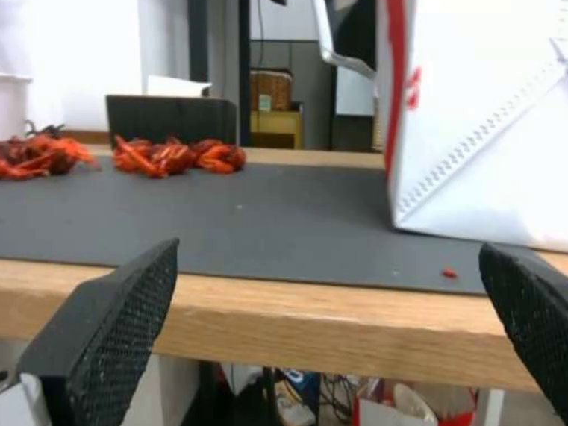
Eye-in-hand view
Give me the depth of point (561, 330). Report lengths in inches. about 3.2 inches
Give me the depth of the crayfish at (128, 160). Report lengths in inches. about 19.3 inches
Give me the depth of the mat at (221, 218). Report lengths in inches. about 12.0 inches
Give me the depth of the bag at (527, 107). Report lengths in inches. about 9.5 inches
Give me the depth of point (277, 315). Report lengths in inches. about 6.7 inches
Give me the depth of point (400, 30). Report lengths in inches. about 11.2 inches
